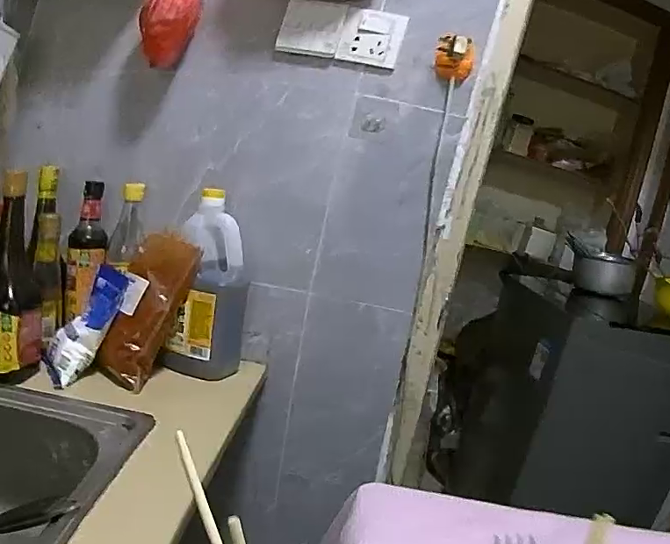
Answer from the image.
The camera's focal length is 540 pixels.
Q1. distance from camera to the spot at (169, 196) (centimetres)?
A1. It's roughly 78.0 cm from the lens.

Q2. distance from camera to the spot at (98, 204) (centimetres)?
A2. It's roughly 74.9 cm from the lens.

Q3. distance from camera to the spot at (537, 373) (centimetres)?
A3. It's roughly 121.5 cm from the lens.

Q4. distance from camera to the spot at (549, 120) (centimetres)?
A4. It's roughly 198.6 cm from the lens.

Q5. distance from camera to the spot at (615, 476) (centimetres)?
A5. It's roughly 117.7 cm from the lens.

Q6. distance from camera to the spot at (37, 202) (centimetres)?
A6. It's roughly 73.7 cm from the lens.

